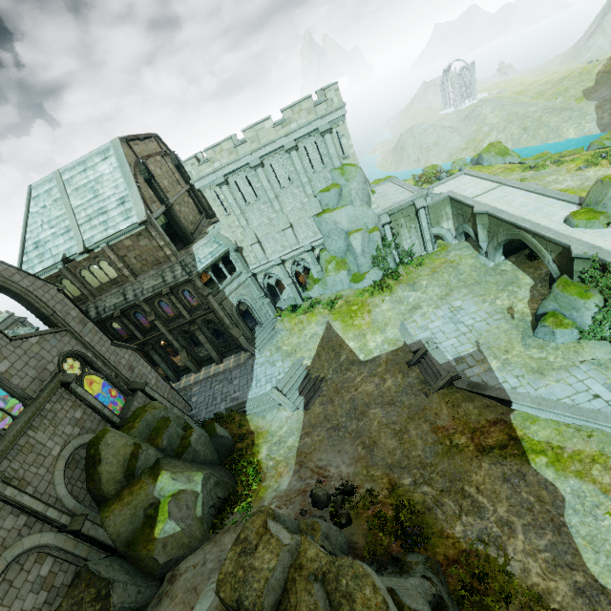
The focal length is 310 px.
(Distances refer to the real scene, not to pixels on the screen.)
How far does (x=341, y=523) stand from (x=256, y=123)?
2734cm

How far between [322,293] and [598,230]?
826 inches

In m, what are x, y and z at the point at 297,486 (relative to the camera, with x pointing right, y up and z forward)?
(-0.47, -10.47, 17.67)

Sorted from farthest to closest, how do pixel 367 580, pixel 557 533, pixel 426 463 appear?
pixel 426 463
pixel 557 533
pixel 367 580

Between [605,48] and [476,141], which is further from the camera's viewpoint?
[605,48]

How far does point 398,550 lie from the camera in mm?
14117

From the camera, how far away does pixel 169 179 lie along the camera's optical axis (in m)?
32.3

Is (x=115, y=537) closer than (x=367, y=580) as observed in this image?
No

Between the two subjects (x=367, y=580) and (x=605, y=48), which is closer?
(x=367, y=580)

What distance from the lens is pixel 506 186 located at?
25766mm

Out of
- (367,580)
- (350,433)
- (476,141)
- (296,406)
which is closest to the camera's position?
(367,580)

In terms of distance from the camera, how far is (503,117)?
65062mm

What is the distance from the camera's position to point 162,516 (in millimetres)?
14648

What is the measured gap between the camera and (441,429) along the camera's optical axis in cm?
1805

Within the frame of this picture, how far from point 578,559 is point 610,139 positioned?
138 ft

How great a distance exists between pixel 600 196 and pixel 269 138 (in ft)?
74.0

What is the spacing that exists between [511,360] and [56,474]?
2548 centimetres

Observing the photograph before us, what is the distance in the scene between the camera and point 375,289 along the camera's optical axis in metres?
28.3

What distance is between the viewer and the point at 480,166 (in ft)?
140

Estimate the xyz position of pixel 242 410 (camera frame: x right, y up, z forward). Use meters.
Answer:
(-5.14, -8.46, 24.72)

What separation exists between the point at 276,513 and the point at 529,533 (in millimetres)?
11213

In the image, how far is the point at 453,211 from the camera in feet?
95.9

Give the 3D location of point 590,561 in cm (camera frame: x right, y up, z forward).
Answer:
(1129, -1015, 1210)
